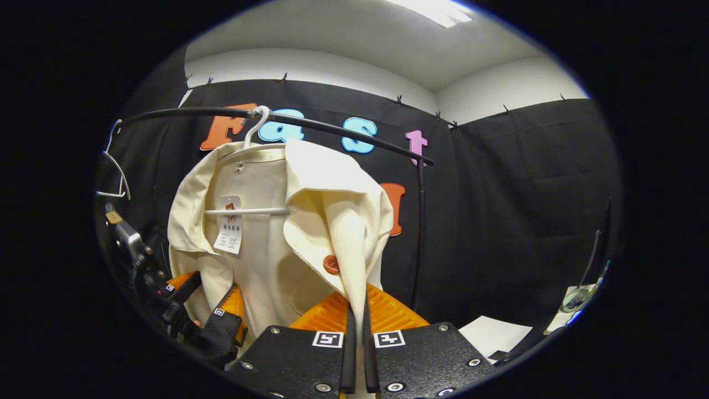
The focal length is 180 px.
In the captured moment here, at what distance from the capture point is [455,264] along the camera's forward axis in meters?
1.17

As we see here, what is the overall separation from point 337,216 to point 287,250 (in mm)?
100

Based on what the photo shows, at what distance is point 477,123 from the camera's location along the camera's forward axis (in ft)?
3.67

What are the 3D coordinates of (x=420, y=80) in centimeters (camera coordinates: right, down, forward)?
(92.3, -199.0, 182.7)

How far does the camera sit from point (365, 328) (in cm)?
7.7

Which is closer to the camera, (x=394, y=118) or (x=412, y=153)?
(x=412, y=153)

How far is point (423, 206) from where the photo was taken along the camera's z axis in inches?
17.27

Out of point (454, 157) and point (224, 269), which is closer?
point (224, 269)

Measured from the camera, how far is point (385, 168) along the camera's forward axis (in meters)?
0.98

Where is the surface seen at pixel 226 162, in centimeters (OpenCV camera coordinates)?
(-22.3, -8.1, 24.0)

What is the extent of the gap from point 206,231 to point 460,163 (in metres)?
1.60

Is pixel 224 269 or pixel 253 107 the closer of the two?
pixel 224 269

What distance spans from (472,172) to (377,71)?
1817mm

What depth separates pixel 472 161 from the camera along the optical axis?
1187 millimetres

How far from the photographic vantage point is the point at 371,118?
99.0cm

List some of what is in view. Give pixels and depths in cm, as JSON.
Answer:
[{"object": "brown button", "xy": [332, 265], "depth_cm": 13.3}, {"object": "rail", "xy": [332, 130], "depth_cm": 32.1}]

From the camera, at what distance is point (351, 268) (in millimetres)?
124

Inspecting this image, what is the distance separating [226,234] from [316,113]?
90.0 cm
